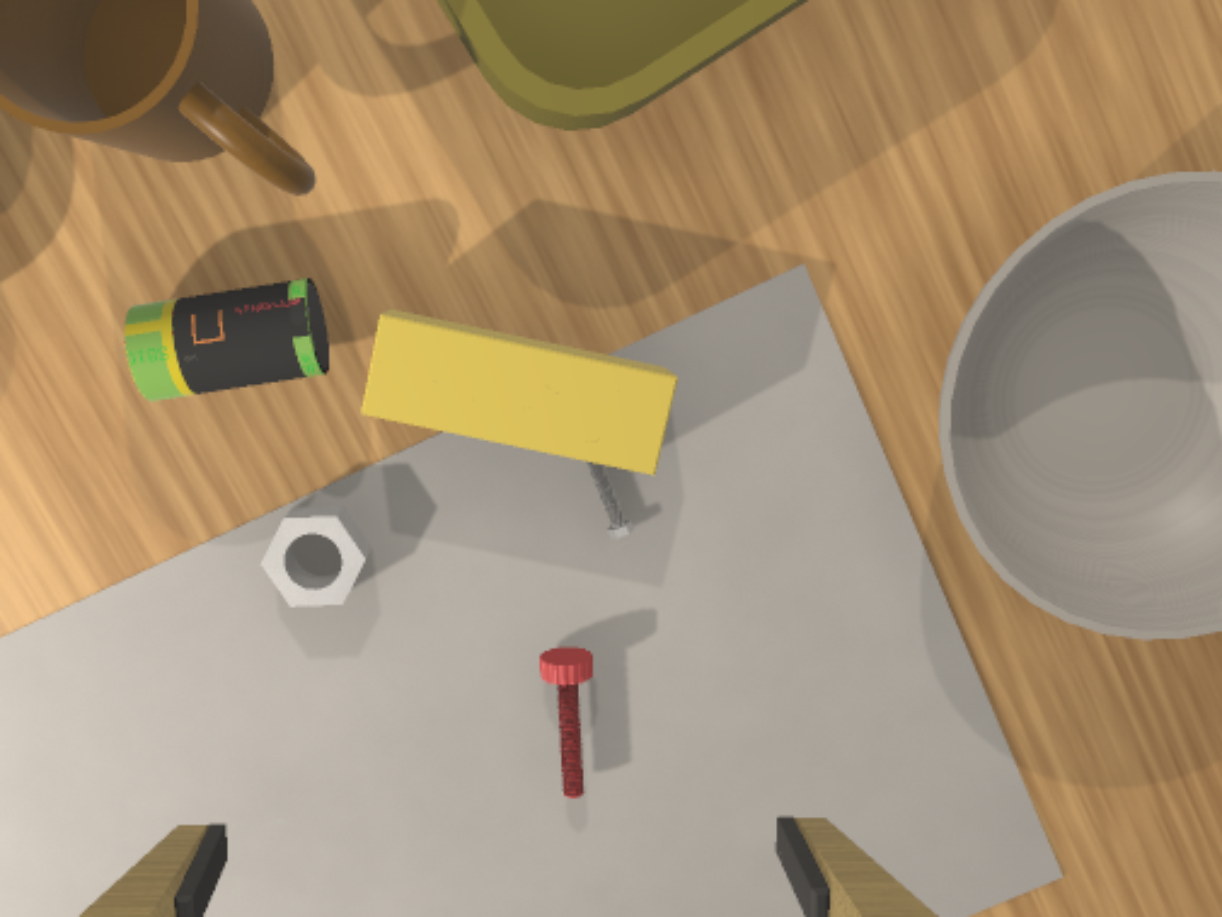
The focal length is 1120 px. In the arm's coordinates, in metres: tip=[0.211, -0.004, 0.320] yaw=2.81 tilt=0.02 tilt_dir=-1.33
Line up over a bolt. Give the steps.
Bolt: at (611, 504)
Where the gripper would land: (507, 438)
Offset right in the picture ≈ 0.037 m
Offset up in the picture ≈ -0.023 m
Picture right, in the arm's axes = (cos(yaw), sin(yaw)) = (cos(2.81), sin(2.81)) = (-0.946, 0.326)
Picture up, in the arm's axes = (-sin(yaw), cos(yaw)) = (-0.326, -0.946)
Move = offset right × picture right + offset up × picture up = 0.037 × (-0.946, 0.326) + (-0.023) × (-0.326, -0.946) = (-0.028, 0.034) m
Goal = tip + move = (0.211, -0.004) + (-0.028, 0.034) = (0.183, 0.030) m
Length of the move = √((-0.028)² + 0.034²) = 0.044 m
Already lined up (within 0.02 m)? 0.044 ≥ 0.02, so no
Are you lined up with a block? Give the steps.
Block: at (519, 390)
Where the gripper would land: (507, 438)
Offset right in the picture ≈ 0.003 m
Offset up in the picture ≈ 0.021 m
Picture right, in the arm's axes = (cos(yaw), sin(yaw)) = (cos(2.81), sin(2.81)) = (-0.946, 0.326)
Picture up, in the arm's axes = (-sin(yaw), cos(yaw)) = (-0.326, -0.946)
Move = offset right × picture right + offset up × picture up = 0.003 × (-0.946, 0.326) + 0.021 × (-0.326, -0.946) = (-0.010, -0.019) m
Goal = tip + move = (0.211, -0.004) + (-0.010, -0.019) = (0.201, -0.023) m
Length of the move = √((-0.010)² + (-0.019)²) = 0.021 m
Lined up (within 0.02 m)? 0.021 ≥ 0.02, so no
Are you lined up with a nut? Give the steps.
Nut: at (303, 581)
Where the gripper would land: (507, 438)
Offset right in the picture ≈ -0.074 m
Offset up in the picture ≈ -0.050 m
Picture right, in the arm's axes = (cos(yaw), sin(yaw)) = (cos(2.81), sin(2.81)) = (-0.946, 0.326)
Picture up, in the arm's axes = (-sin(yaw), cos(yaw)) = (-0.326, -0.946)
Move = offset right × picture right + offset up × picture up = -0.074 × (-0.946, 0.326) + (-0.050) × (-0.326, -0.946) = (0.086, 0.023) m
Goal = tip + move = (0.211, -0.004) + (0.086, 0.023) = (0.297, 0.019) m
Length of the move = √(0.086² + 0.023²) = 0.089 m
Lined up (within 0.02 m)? 0.089 ≥ 0.02, so no
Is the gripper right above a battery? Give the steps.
Battery: at (226, 339)
Where the gripper would land: (507, 438)
Offset right in the picture ≈ -0.091 m
Offset up in the picture ≈ 0.038 m
Picture right, in the arm's axes = (cos(yaw), sin(yaw)) = (cos(2.81), sin(2.81)) = (-0.946, 0.326)
Picture up, in the arm's axes = (-sin(yaw), cos(yaw)) = (-0.326, -0.946)
Move = offset right × picture right + offset up × picture up = -0.091 × (-0.946, 0.326) + 0.038 × (-0.326, -0.946) = (0.074, -0.066) m
Goal = tip + move = (0.211, -0.004) + (0.074, -0.066) = (0.285, -0.070) m
Length of the move = √(0.074² + (-0.066)²) = 0.099 m
Lined up (within 0.02 m)? 0.099 ≥ 0.02, so no
